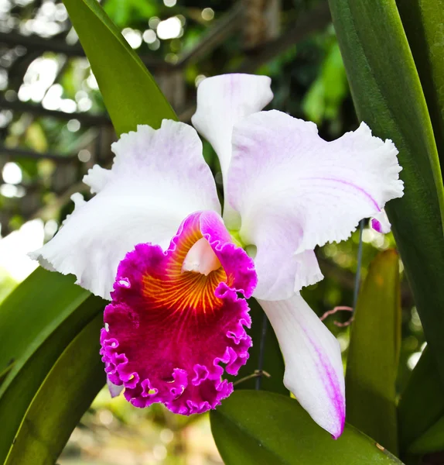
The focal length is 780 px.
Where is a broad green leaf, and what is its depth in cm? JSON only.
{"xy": [375, 353], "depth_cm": 34.2}
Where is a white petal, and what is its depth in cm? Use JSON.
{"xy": [133, 204], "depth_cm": 32.5}
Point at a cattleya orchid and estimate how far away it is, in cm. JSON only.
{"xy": [215, 251], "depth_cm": 30.2}
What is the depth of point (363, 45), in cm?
30.5
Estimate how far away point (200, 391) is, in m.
0.29
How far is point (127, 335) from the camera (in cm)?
29.8
